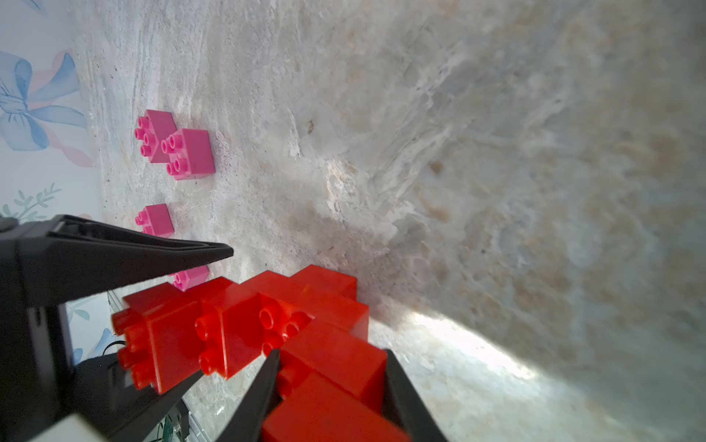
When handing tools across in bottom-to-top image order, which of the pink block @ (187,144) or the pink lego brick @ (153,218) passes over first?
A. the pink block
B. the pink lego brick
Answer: B
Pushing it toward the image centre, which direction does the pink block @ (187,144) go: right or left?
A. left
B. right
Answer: B
